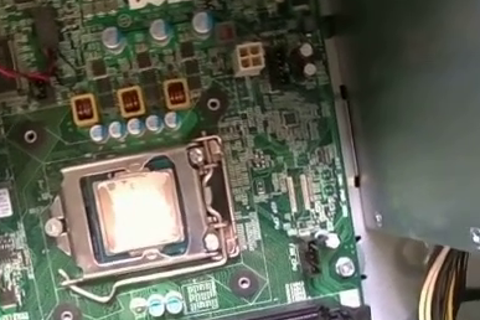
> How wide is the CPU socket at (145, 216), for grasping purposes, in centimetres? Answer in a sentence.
Width-wise, the CPU socket at (145, 216) comes in at 5.0 cm.
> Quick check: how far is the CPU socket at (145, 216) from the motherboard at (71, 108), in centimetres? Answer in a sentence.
A straight line from the CPU socket at (145, 216) to the motherboard at (71, 108) would be 5.3 cm long.
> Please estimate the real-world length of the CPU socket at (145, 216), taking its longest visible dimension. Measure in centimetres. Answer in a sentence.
Measured end to end, the CPU socket at (145, 216) is approximately 7.3 cm.
